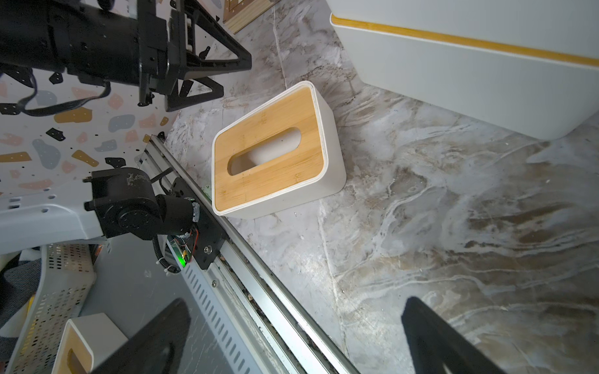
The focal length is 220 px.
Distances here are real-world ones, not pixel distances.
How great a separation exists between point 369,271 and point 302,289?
87 millimetres

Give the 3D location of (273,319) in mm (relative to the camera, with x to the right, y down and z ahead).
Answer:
(-35, 162, 287)

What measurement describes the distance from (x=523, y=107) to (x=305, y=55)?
287mm

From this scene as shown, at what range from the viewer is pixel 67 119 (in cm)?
46.7

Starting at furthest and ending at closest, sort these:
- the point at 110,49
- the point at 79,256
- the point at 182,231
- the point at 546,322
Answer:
1. the point at 79,256
2. the point at 182,231
3. the point at 110,49
4. the point at 546,322

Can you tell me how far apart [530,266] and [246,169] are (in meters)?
0.305

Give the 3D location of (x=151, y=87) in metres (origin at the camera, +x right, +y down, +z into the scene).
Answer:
(-0.154, -0.096, 0.225)

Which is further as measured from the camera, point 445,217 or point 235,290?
point 235,290

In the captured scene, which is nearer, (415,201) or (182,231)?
(415,201)

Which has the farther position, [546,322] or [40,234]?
[40,234]

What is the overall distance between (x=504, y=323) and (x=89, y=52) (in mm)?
411

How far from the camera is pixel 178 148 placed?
503mm

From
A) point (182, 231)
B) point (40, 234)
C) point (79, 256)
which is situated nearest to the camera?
point (40, 234)

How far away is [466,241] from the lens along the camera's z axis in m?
0.202

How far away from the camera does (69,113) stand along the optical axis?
0.463 m

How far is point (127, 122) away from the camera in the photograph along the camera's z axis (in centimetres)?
54.1

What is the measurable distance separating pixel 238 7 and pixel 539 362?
61.8cm

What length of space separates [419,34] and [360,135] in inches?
4.73

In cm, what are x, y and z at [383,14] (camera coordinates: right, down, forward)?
(6.7, -12.9, 17.5)

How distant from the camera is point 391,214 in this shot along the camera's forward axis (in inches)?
9.44

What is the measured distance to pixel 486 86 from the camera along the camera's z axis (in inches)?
6.85

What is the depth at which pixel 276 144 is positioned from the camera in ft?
0.960

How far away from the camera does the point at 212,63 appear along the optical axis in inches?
9.42
